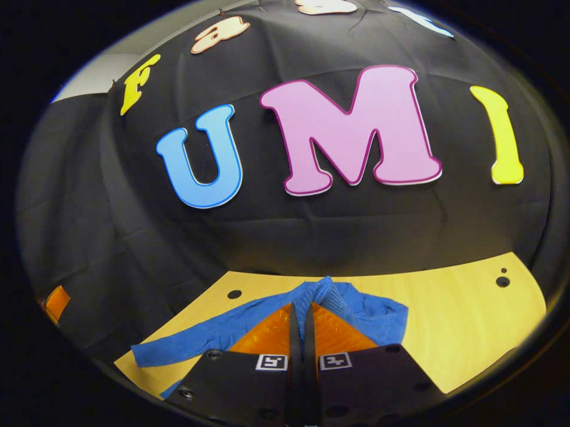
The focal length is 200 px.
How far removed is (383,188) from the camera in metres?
0.378

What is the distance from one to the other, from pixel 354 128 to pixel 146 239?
3.241 feet

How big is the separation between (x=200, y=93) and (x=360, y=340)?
66.7cm

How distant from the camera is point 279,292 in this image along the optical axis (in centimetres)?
56.8

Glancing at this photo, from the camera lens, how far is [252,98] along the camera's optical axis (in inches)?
15.19

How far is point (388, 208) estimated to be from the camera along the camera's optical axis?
0.397 metres

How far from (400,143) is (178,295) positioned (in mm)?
1268

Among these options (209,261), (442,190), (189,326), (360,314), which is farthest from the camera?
(209,261)

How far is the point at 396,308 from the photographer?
1.127 feet

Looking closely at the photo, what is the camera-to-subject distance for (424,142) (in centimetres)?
29.0

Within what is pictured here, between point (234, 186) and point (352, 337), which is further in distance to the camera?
point (234, 186)

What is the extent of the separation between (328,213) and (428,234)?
0.926 feet

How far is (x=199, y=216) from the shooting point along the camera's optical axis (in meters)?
0.621

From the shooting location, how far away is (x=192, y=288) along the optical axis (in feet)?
2.919

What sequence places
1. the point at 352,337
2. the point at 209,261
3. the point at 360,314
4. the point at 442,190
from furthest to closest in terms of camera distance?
the point at 209,261
the point at 360,314
the point at 442,190
the point at 352,337

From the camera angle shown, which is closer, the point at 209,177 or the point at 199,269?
the point at 209,177

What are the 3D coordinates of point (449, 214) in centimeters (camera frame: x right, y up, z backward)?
(40.7, 0.2, -33.4)

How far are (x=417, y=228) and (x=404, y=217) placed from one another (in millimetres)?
56

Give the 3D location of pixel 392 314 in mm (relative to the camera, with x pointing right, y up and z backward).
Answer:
(251, -267, -330)

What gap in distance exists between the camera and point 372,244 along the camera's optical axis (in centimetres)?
45.9

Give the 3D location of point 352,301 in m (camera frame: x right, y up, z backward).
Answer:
(0.180, -0.266, -0.430)

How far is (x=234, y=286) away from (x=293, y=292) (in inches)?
9.72
